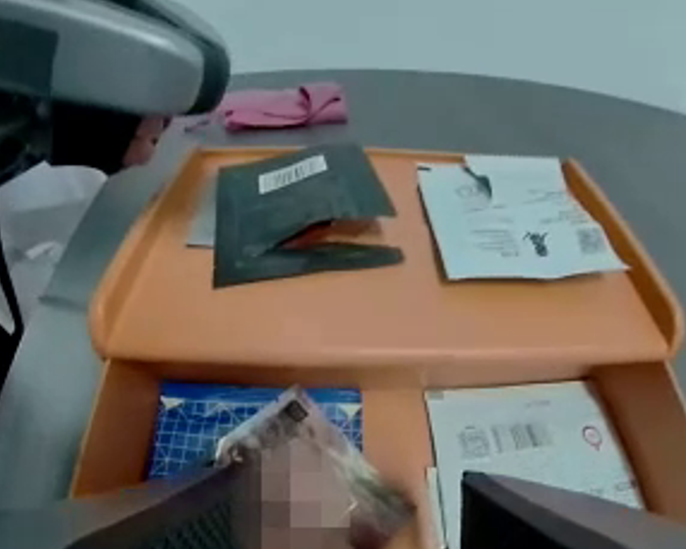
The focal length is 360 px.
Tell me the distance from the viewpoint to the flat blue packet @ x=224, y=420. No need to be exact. 16 centimeters
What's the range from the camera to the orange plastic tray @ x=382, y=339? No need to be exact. 13 centimeters
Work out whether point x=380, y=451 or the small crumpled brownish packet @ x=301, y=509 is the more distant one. Point x=380, y=451
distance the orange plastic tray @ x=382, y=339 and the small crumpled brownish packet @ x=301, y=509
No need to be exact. 8 centimeters
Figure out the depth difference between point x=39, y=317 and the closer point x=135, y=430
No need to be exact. 9 centimeters
